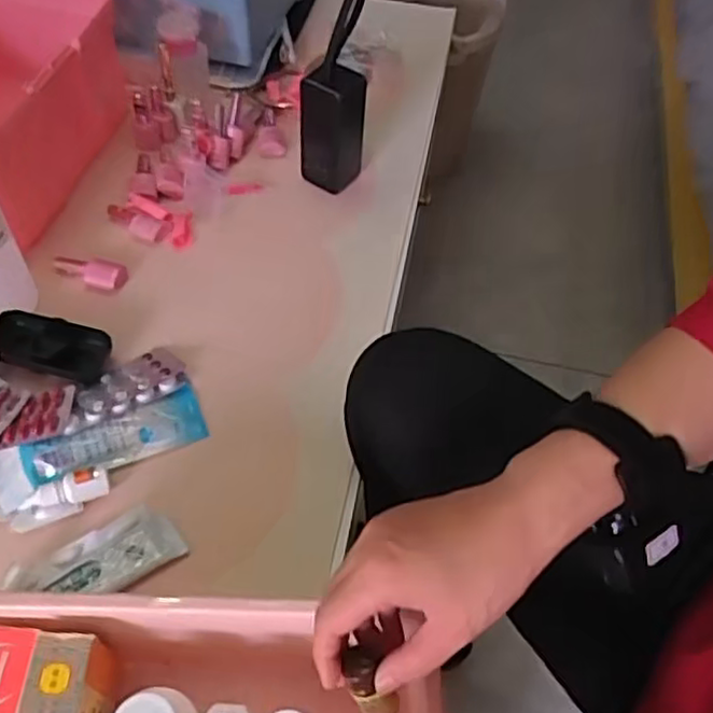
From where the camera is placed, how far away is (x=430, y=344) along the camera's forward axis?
55.0 cm

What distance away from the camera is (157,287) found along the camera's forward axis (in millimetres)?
730

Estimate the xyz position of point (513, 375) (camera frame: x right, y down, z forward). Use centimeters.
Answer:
(11.9, 1.4, 54.1)

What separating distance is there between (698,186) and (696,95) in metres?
0.14

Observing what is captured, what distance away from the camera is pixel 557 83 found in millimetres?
1413

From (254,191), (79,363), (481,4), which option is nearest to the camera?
(79,363)

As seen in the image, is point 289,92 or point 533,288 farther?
point 533,288

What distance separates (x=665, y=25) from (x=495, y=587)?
140.2 centimetres

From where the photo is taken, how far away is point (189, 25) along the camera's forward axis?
830mm

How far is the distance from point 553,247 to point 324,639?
1.22 meters

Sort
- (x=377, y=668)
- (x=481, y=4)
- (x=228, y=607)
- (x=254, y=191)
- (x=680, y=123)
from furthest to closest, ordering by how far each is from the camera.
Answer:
(x=481, y=4)
(x=680, y=123)
(x=254, y=191)
(x=228, y=607)
(x=377, y=668)

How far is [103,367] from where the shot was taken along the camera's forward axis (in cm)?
64.5

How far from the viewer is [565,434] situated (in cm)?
37.4

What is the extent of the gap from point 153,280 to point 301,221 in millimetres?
177

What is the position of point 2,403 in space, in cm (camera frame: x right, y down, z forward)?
(-30.3, 4.0, 60.2)

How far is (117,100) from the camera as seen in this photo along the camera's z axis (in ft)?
2.65

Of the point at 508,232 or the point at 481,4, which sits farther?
the point at 508,232

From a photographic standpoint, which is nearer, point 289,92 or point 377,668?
point 377,668

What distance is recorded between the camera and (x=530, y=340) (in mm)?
1080

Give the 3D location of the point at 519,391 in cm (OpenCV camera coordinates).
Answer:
(12.4, 2.7, 54.2)

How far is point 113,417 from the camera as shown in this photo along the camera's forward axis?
0.60 m

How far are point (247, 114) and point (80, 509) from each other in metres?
0.52

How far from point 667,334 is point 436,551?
174 millimetres
